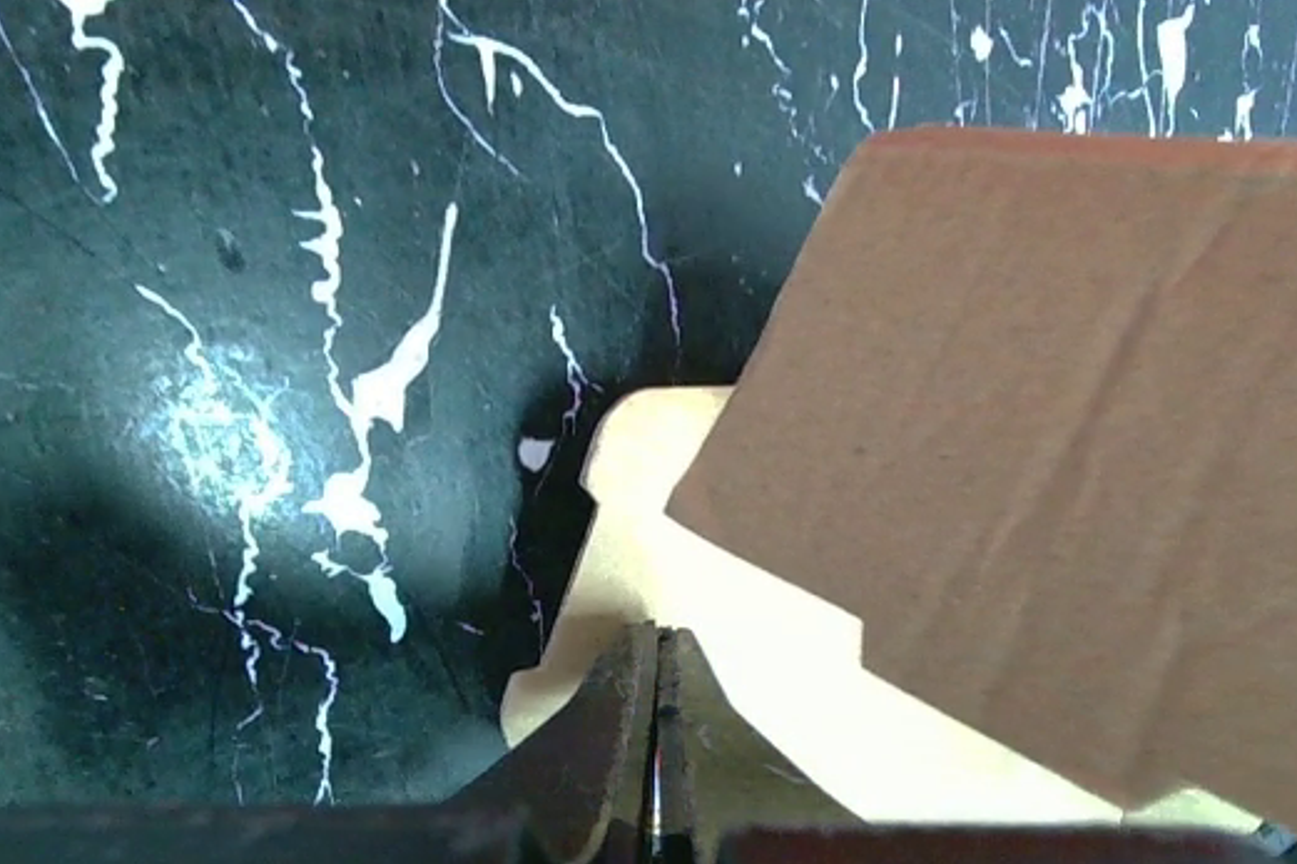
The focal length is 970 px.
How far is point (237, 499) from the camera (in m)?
0.130
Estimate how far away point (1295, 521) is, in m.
0.079
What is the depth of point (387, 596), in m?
0.144
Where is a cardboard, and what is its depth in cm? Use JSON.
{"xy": [1091, 414], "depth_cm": 9.2}
